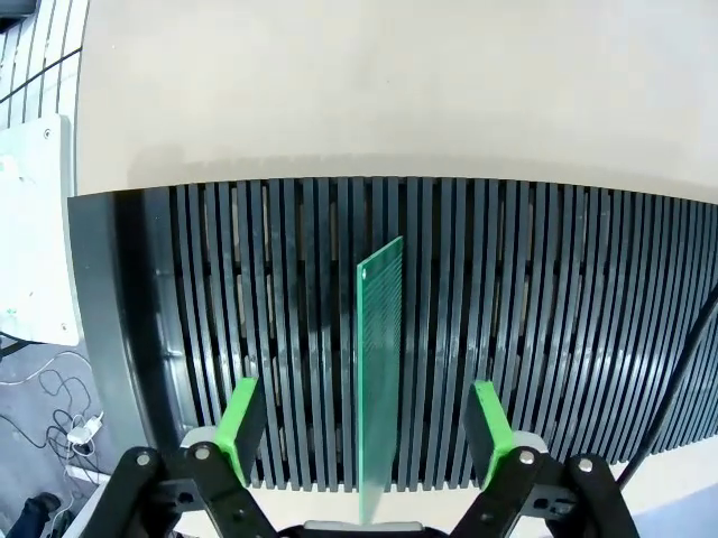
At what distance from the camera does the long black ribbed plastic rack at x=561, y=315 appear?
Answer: That's 19.1cm.
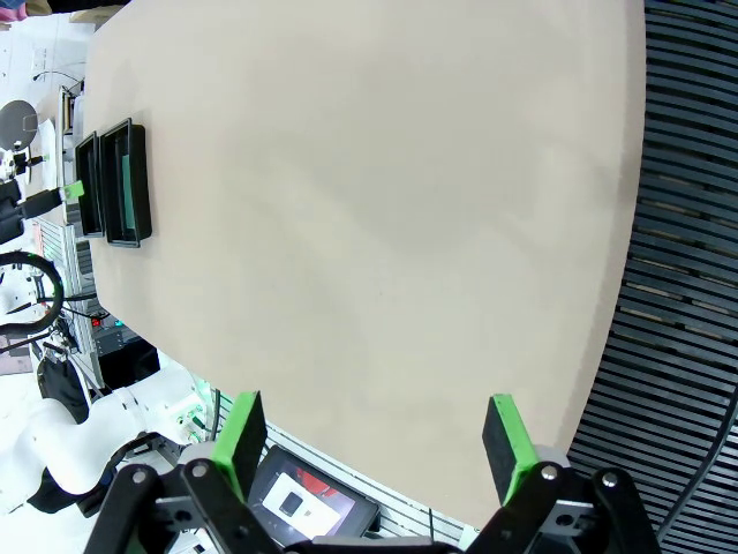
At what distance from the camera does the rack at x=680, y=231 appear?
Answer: That's 17.7cm.
